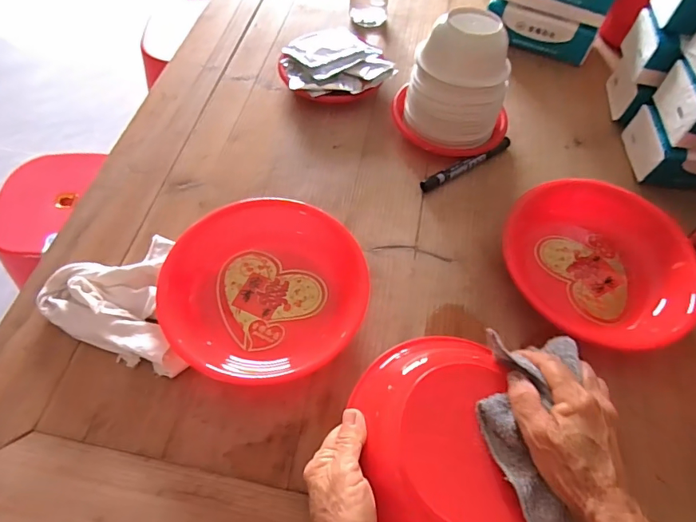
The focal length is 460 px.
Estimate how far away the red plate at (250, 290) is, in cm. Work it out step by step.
Opposite edges: (156, 290), (370, 290)
Real size parallel to the image plane: about 20.8 cm
Apparent size = 370 - 156 = 214 px
Distance from the camera = focal length * real size / apparent size = 460 * 20.8 / 214 = 44.7 cm
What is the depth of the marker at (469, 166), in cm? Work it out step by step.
Opposite edges: (420, 189), (510, 141)
Real size parallel to the image plane: about 12.3 cm
Apparent size = sqrt((510 - 420)^2 + (189 - 141)^2) = 102 px
Distance from the camera = focal length * real size / apparent size = 460 * 12.3 / 102 = 55.5 cm
